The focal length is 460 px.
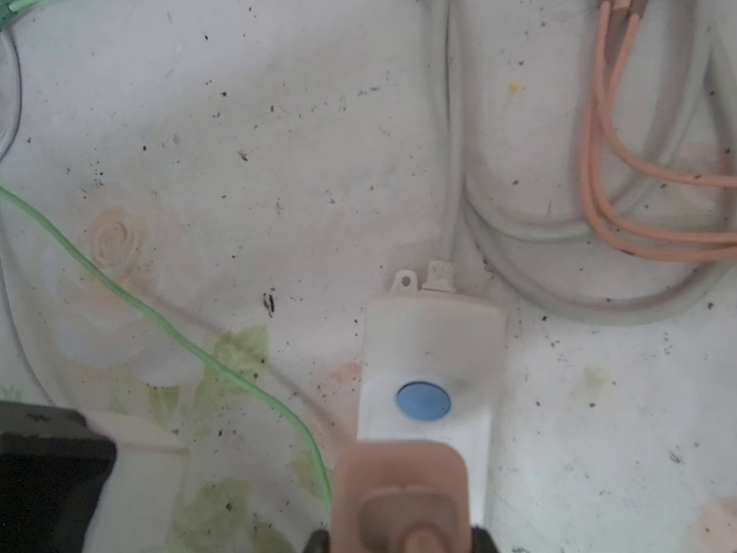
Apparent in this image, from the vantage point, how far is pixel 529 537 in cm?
17.7

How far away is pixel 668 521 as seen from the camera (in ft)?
0.529

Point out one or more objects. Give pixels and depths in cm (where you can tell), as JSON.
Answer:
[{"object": "peach plug", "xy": [396, 497]}, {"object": "white power strip", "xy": [432, 343], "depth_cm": 16.2}]

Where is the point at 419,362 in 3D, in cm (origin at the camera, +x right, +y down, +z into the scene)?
(1.9, 3.0, 16.4)

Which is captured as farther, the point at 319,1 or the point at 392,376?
the point at 319,1

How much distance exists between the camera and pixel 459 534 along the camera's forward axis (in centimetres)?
8.1

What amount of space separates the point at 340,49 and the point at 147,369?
175 millimetres

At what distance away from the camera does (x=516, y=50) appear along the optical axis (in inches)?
7.29

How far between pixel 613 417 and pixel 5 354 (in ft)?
1.044

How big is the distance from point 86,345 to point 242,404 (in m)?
0.098

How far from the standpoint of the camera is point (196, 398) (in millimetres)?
231

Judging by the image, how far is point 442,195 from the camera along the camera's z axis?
19.3cm

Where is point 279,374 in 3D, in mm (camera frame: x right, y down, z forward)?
(-41, 44, 217)

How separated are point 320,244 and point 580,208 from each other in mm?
112

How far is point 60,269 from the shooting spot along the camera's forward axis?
0.860 feet

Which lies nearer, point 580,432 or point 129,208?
point 580,432

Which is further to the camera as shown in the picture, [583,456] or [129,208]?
[129,208]

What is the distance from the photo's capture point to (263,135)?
223 mm
